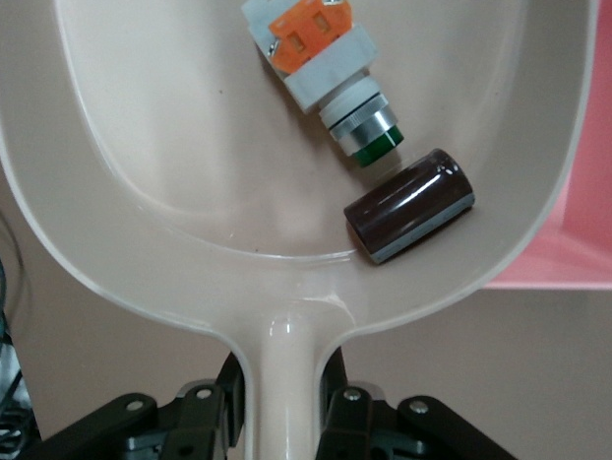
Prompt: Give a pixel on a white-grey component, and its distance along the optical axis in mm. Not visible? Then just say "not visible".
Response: (322, 67), 167mm

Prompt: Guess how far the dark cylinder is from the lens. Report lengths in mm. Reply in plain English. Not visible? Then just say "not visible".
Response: Estimated at 169mm.

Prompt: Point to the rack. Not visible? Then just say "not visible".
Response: not visible

